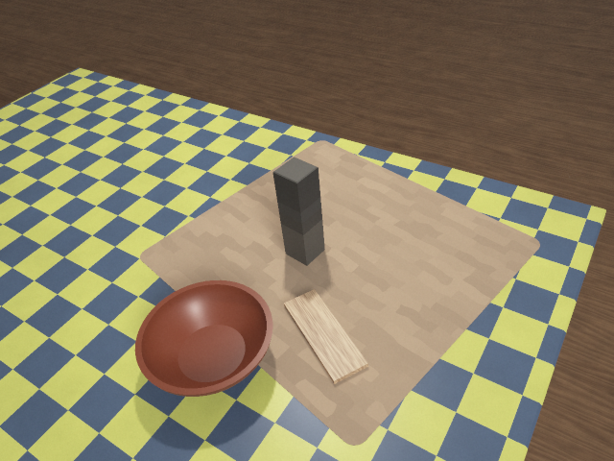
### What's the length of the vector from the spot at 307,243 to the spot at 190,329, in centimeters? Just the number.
12.2

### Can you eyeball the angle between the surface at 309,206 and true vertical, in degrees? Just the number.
0

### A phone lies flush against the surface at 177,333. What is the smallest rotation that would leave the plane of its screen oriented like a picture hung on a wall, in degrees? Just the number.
47

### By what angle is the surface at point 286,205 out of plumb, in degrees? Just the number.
0

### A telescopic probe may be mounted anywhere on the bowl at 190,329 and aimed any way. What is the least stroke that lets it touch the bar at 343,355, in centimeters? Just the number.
2.9

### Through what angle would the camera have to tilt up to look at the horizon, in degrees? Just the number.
42

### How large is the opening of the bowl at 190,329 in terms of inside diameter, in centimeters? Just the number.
9.3

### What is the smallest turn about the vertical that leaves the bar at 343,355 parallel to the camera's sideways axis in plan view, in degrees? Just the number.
62

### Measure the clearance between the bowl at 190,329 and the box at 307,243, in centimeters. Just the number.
6.6

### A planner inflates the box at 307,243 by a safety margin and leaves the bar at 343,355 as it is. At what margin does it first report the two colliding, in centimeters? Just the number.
3.2

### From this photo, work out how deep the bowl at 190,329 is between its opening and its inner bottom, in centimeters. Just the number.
2.6

